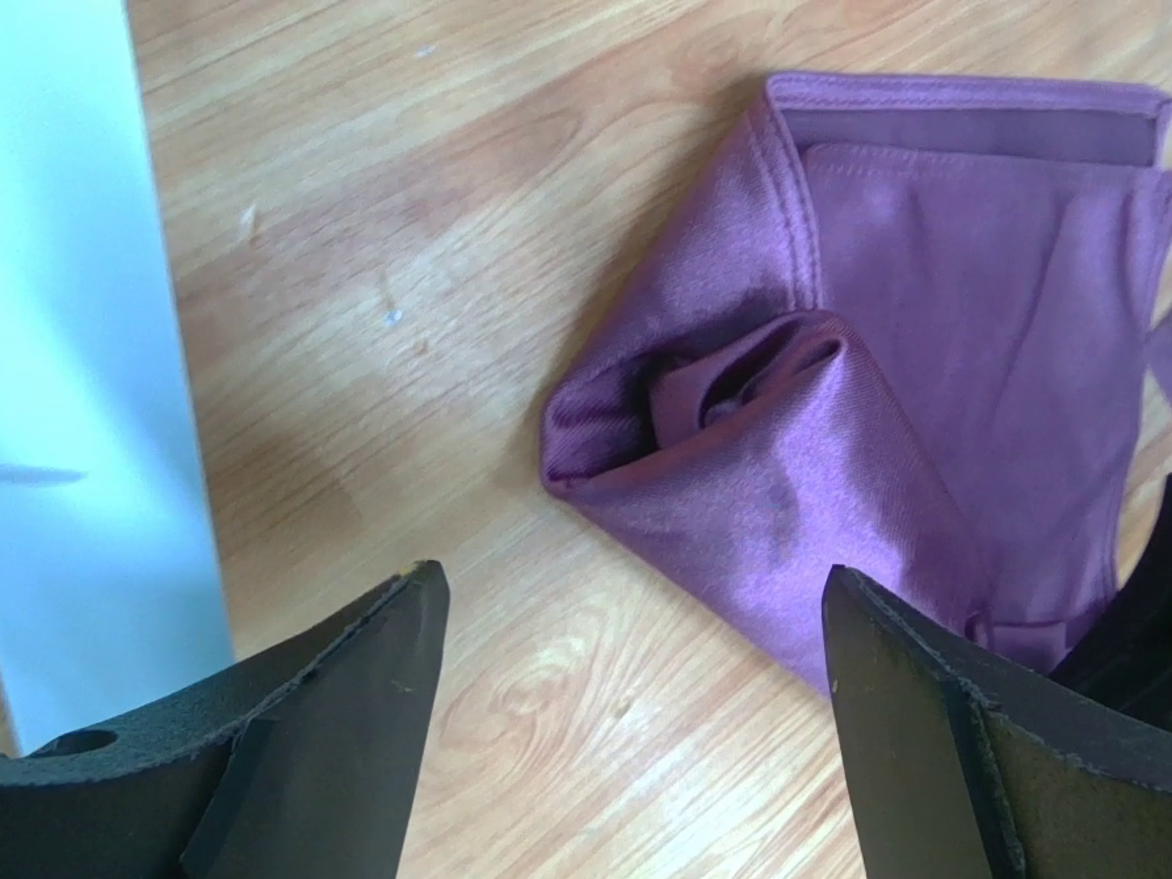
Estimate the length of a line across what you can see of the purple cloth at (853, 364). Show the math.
Real size ≈ 14.9 cm
Endpoints: (799, 673), (905, 76)
Apparent size = √((905 − 799)² + (673 − 76)²) = 606 px
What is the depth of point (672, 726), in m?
0.213
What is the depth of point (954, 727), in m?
0.088
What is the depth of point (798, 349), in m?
0.182
